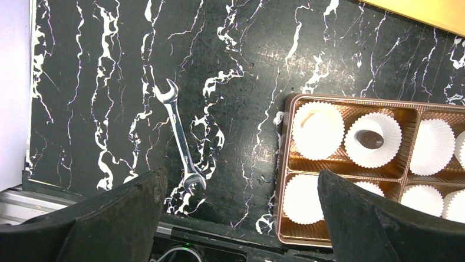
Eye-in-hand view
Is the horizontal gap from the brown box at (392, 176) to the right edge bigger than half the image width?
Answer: no
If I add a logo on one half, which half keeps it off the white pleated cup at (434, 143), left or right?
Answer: left
